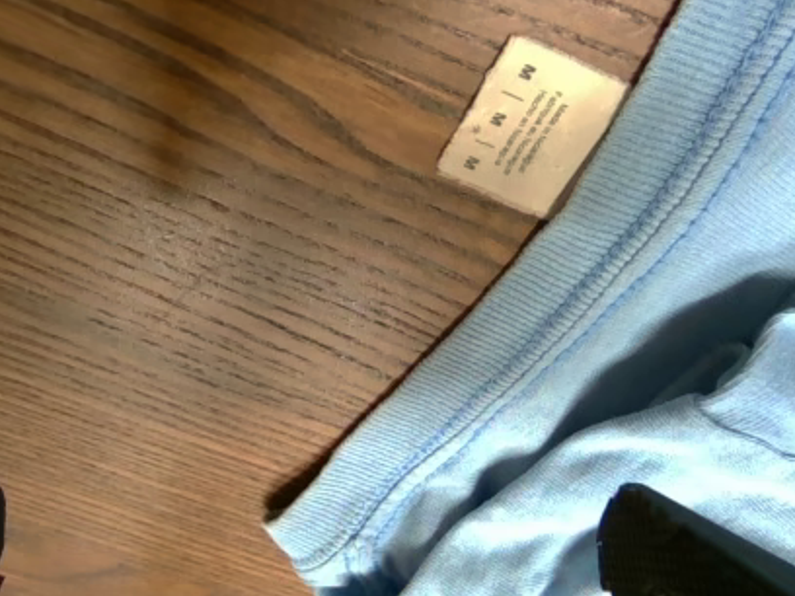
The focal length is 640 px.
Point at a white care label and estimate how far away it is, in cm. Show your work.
Location: (544, 108)
Opposite edges: (493, 197), (570, 57)
Span in the image = √((570 − 493)² + (197 − 57)²) = 160 px
Physical span ≈ 2.7 cm
Depth = focal length × physical span ÷ span in the image = 640 × 2.7 ÷ 160 = 10.8 cm
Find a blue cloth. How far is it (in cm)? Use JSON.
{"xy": [686, 351], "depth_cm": 13.2}
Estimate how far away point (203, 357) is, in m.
0.144
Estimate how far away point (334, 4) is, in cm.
10.1
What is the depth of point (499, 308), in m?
0.130
